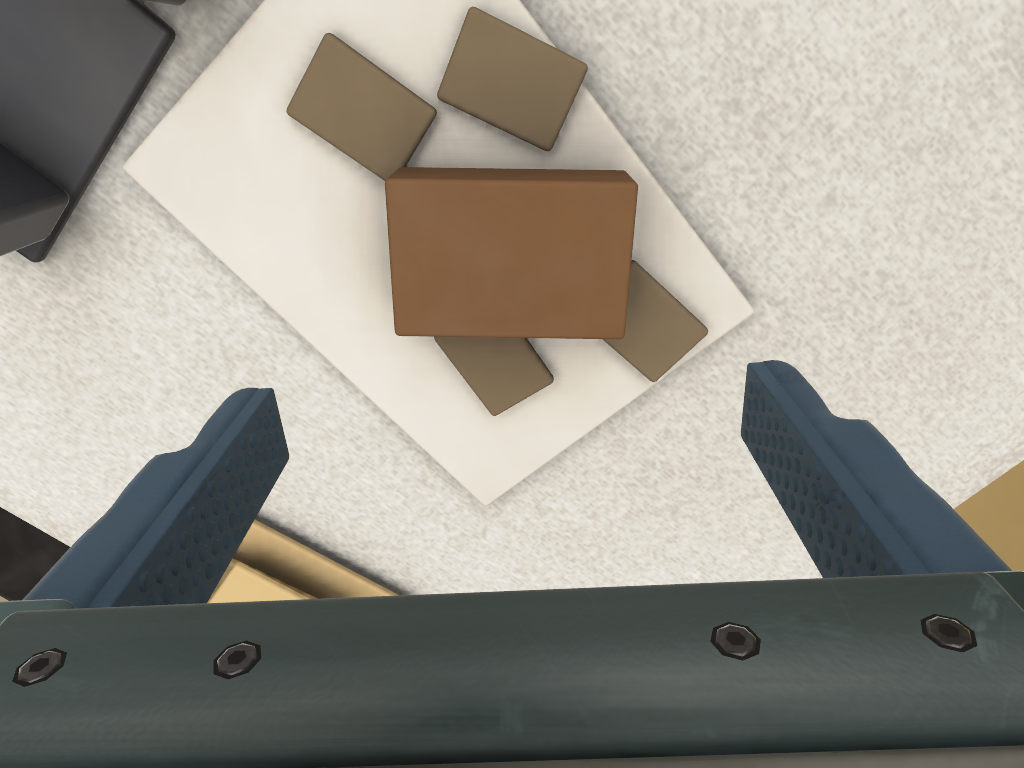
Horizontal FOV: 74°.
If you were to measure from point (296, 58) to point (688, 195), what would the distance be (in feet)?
0.534

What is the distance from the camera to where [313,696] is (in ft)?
0.213

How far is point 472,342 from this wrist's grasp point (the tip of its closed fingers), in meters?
0.138

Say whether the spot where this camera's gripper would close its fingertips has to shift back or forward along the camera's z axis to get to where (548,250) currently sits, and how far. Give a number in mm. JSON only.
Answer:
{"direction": "forward", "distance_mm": 86}

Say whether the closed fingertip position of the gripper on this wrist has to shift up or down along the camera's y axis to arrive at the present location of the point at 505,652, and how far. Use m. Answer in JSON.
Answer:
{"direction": "down", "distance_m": 0.020}

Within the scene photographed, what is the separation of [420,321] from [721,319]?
132 mm

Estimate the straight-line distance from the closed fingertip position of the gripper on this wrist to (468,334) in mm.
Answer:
105

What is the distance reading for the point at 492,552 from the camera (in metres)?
0.366

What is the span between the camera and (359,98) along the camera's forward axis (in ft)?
0.838

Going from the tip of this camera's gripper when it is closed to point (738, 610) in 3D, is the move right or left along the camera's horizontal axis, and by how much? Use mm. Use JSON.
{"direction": "right", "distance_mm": 24}

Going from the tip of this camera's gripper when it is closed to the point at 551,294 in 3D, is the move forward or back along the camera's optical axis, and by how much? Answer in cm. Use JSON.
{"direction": "forward", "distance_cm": 9.3}

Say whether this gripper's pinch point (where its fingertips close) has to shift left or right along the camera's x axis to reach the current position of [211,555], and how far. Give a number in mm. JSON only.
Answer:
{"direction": "left", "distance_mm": 56}

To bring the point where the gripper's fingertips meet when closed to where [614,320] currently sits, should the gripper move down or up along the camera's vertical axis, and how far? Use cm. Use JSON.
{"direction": "up", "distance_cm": 3.1}

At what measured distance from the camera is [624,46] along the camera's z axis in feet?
0.852

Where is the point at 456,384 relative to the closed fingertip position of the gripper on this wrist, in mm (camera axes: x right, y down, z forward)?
(-25, -6, 150)

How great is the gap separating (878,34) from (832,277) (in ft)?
0.311

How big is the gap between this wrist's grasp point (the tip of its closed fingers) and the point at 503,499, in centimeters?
19.5

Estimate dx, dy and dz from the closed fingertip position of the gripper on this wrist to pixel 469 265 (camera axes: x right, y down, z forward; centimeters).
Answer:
(-1.5, -5.1, 8.9)

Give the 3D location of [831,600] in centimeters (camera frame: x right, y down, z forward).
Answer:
(3.4, 2.3, 7.2)

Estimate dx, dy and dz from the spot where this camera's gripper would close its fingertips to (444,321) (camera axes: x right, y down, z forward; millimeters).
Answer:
(-26, -31, 98)
